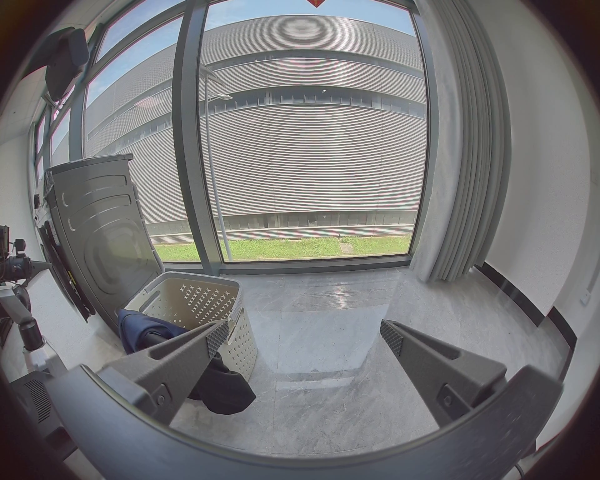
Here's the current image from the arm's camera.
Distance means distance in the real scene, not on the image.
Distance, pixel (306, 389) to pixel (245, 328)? 30.8 centimeters.
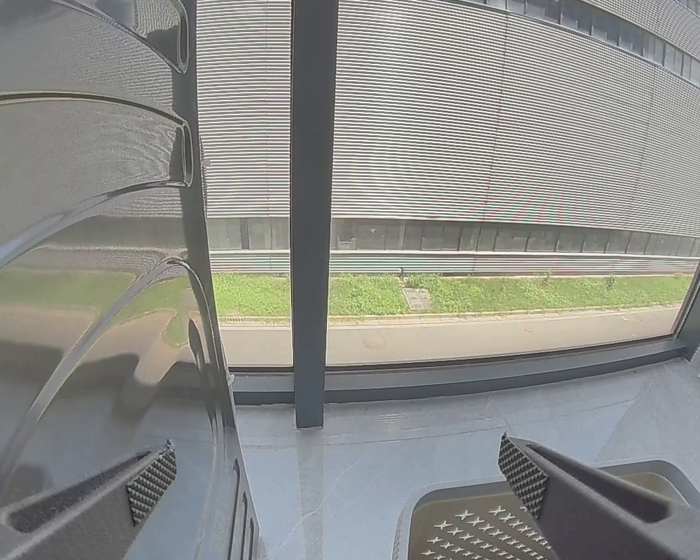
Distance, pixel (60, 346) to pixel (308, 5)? 54.9 centimeters.
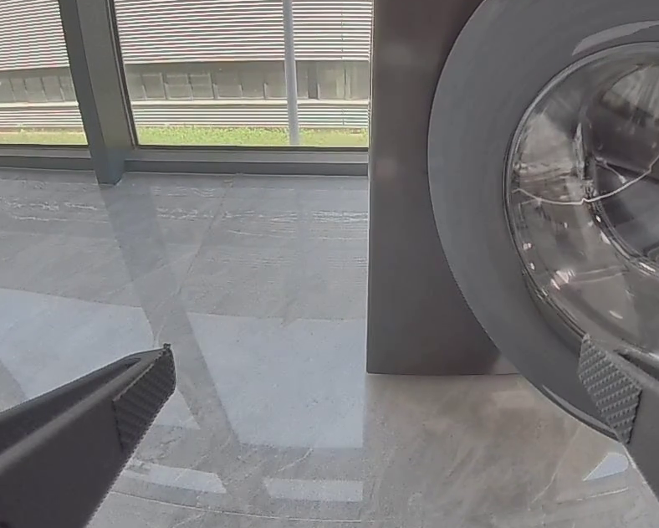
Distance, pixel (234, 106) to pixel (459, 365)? 96.0 centimeters.
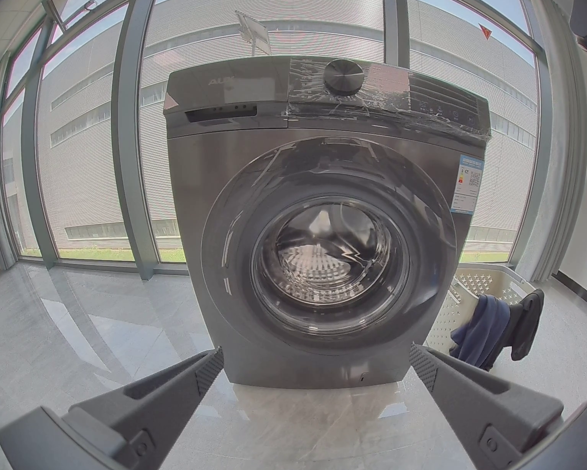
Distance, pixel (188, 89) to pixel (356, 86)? 25.8 centimeters.
